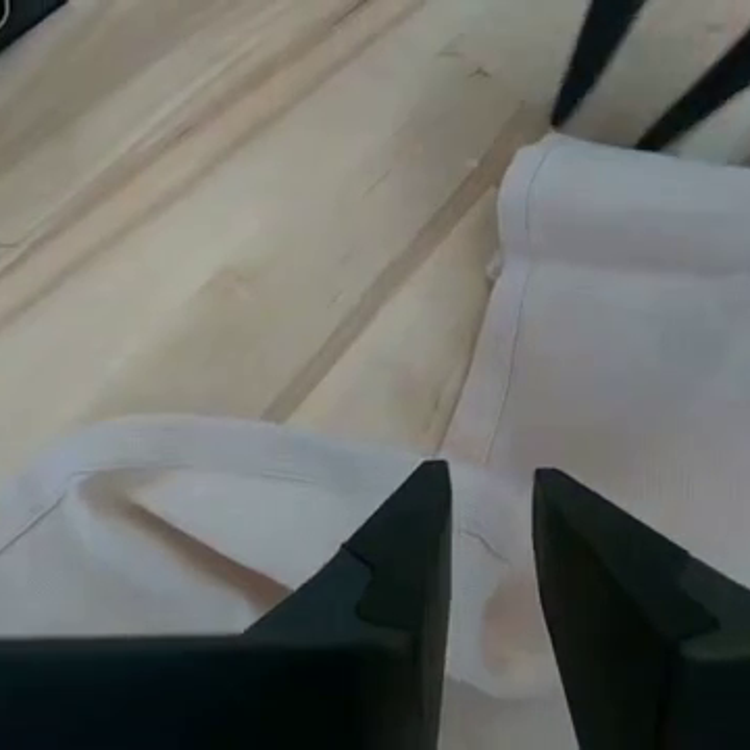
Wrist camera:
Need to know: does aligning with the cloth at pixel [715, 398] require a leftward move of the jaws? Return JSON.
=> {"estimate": false}
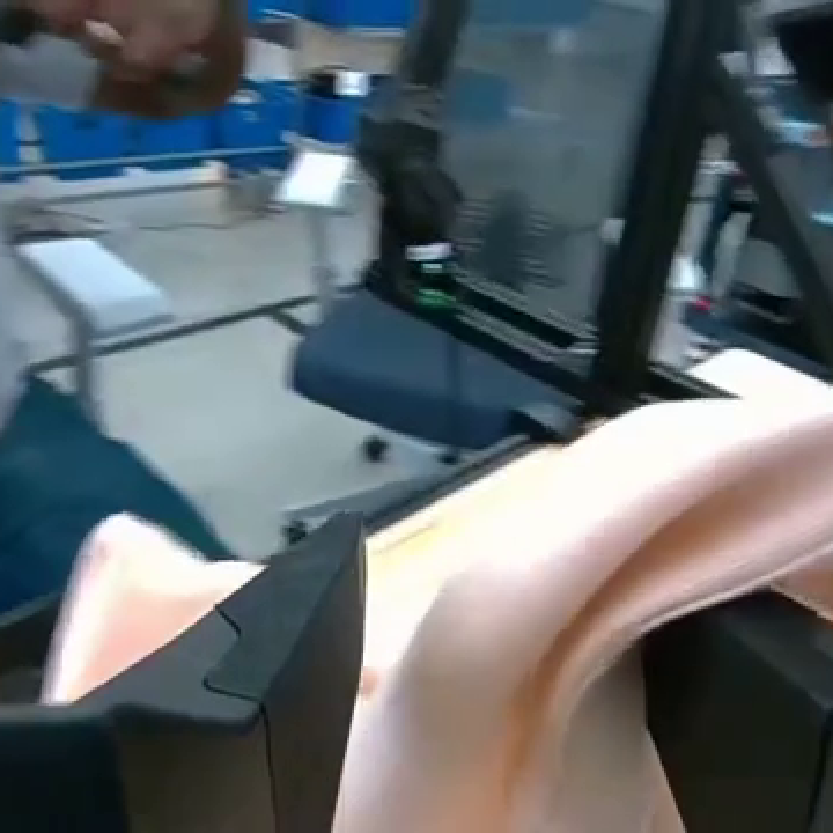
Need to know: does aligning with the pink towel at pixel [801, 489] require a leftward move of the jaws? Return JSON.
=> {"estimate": false}
